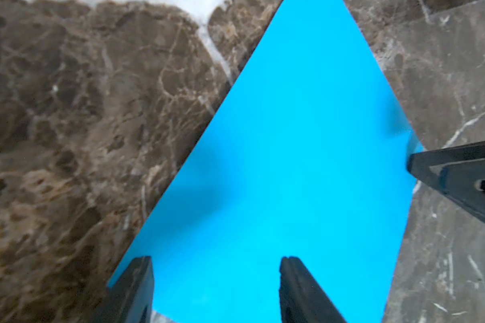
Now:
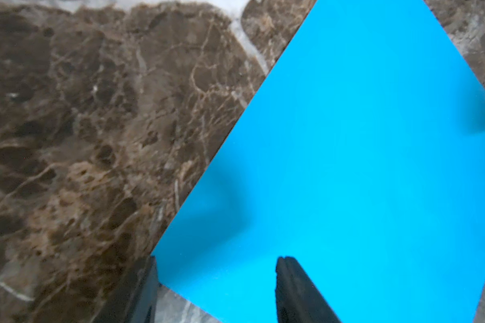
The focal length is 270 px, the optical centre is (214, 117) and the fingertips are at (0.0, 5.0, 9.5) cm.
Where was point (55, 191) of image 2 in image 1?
[5, 204]
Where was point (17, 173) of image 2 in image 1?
out of view
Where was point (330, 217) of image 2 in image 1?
[285, 214]
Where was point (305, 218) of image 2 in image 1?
[264, 216]
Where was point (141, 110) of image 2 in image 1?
[106, 113]
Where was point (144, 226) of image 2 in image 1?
[109, 237]
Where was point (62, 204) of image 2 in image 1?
[14, 218]
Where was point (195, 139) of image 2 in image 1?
[162, 144]
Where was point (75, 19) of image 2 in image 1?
[33, 10]
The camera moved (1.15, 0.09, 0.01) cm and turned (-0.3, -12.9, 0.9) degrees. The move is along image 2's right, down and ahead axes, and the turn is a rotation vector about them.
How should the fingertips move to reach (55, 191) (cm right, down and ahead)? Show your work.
In image 1: (5, 204)
Lens distortion: small
Without the rotation = (5, 204) rotated by (0.3, 12.9, -0.9) degrees = (90, 194)
Parallax in x = 90 - 55 = 35 px
Pixels from centre = 90 - 214 = -124 px
Depth = (focal length * move right - pixels from centre * move ahead) / parallax = (270 * 1.15 - (-124) * 0.01) / 35 = (310.5 - (-1.24)) / 35 = 311.74 / 35 = 8.9 cm
Right of the camera = (x - centre x) * depth / focal length = (55 - 214) * 8.9 / 270 = -5.2 cm
Down from the camera = (y - centre y) * depth / focal length = (191 - 117) * 8.9 / 270 = 2.4 cm
From the fingertips = (right, down, depth) - fingertips = (-5.2, 2.4, 8.9) - (0.0, 5.0, 9.5) = (-5.2, -2.6, -0.6) cm
If I closed now, would that point be between the fingertips? no
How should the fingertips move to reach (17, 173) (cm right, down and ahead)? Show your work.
In image 1: out of view, so can't triangulate
Depth ≈ 8.6 cm
Right of the camera = (x - centre x) * depth / focal length = (17 - 214) * 8.6 / 270 = -6.3 cm
Down from the camera = (y - centre y) * depth / focal length = (173 - 117) * 8.6 / 270 = 1.8 cm
From the fingertips = (right, down, depth) - fingertips = (-6.3, 1.8, 8.6) - (0.0, 5.0, 9.5) = (-6.3, -3.2, -0.9) cm
If I closed now, would that point be between the fingertips? no
